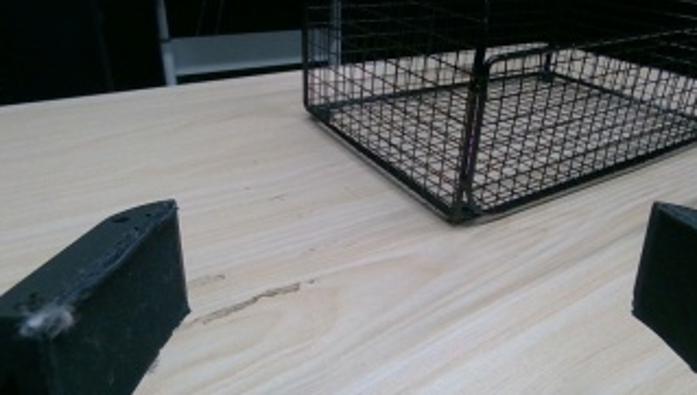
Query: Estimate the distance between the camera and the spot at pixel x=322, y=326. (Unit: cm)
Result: 21.2 cm
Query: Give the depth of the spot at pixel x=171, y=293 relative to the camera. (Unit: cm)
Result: 8.5 cm
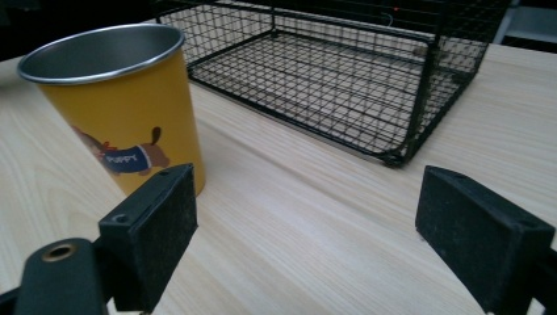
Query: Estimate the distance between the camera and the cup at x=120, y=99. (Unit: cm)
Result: 14.1 cm
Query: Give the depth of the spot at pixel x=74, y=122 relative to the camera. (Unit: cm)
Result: 15.1 cm
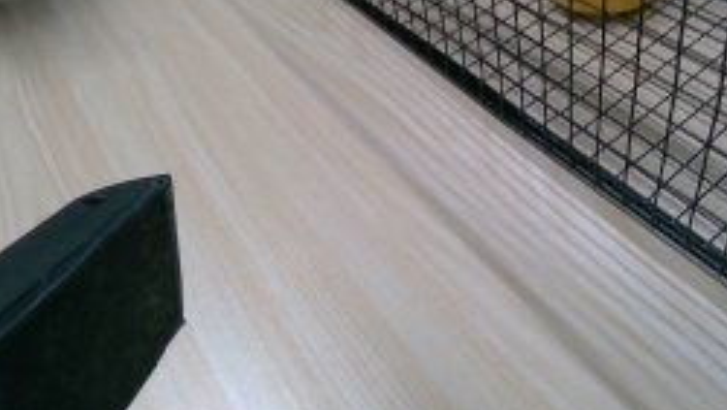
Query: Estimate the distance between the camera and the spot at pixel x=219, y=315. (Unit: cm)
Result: 24.8 cm
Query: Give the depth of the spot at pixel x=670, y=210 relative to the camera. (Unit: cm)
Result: 21.7 cm
